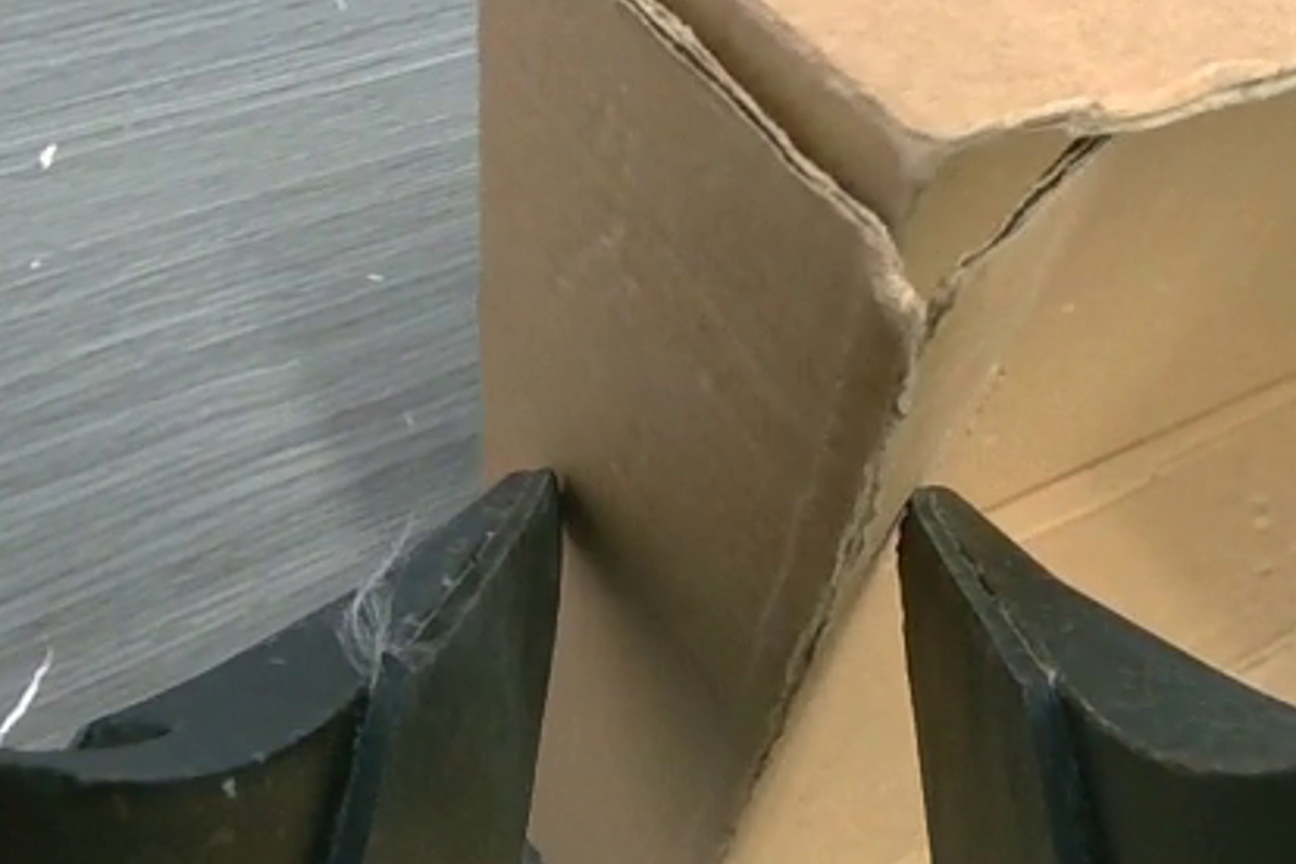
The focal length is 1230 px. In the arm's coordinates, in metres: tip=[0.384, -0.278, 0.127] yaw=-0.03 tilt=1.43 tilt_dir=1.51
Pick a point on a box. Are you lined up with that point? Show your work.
Box: pixel (918, 54)
Going straight down, the gripper lands at: (718, 495)
Gap right in the image ~ -0.004 m
Gap up in the image ~ 0.005 m
Image right, in the arm's axes = (cos(yaw), sin(yaw)) = (cos(-0.03), sin(-0.03)) = (1.000, -0.030)
Image up, in the arm's axes = (-sin(yaw), cos(yaw)) = (0.030, 1.000)
Move = gap right * image right + gap up * image up = -0.004 * (1.000, -0.030) + 0.005 * (0.030, 1.000) = (-0.004, 0.005) m
New position = tip + move = (0.384, -0.278) + (-0.004, 0.005) = (0.380, -0.273) m
Length of the move = sqrt((-0.004)**2 + 0.005**2) = 0.006 m
Lined up (within 0.02 m)? 0.006 < 0.02, so yes
